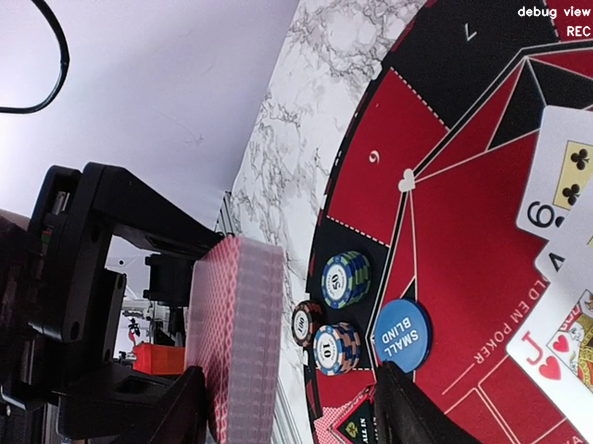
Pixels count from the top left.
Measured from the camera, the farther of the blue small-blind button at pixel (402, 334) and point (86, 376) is the blue small-blind button at pixel (402, 334).
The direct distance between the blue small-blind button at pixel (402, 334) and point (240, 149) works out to 20.3 inches.
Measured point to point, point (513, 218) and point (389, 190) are 3.9 inches apart.
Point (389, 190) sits 8.6 inches from the camera.
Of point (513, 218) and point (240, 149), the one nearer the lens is point (513, 218).
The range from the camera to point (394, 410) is 3.0 inches.
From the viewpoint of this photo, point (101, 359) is 5.0 inches away.
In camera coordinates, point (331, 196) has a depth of 11.3 inches.
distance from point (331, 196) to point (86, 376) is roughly 9.3 inches
